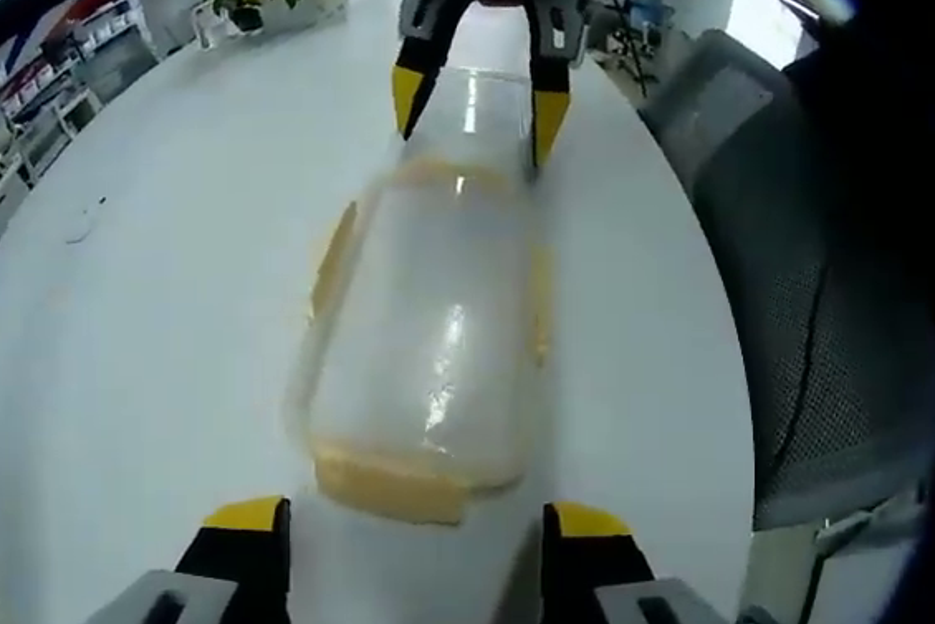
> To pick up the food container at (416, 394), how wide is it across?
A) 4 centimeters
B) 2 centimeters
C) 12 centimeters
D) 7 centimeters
C
